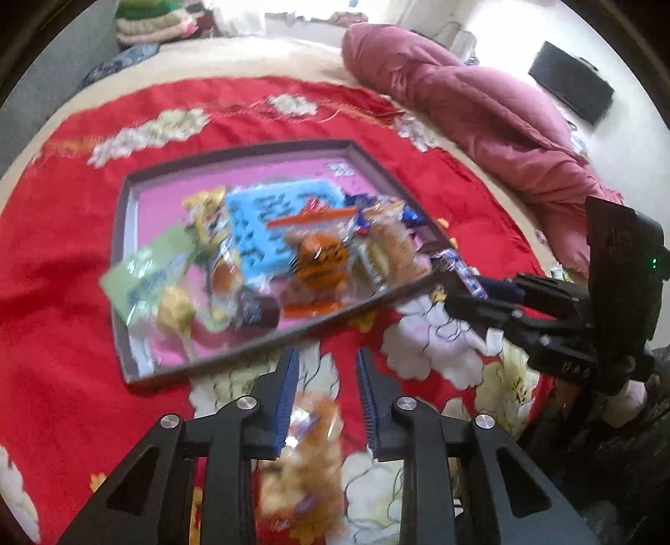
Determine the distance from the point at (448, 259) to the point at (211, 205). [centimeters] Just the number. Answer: 18.4
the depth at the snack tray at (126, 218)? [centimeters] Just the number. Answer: 18.7
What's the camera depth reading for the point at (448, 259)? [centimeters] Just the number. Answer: 15.1
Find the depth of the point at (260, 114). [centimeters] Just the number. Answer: 34.6
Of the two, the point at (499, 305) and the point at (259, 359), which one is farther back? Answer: point at (259, 359)
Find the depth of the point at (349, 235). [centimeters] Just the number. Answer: 18.9
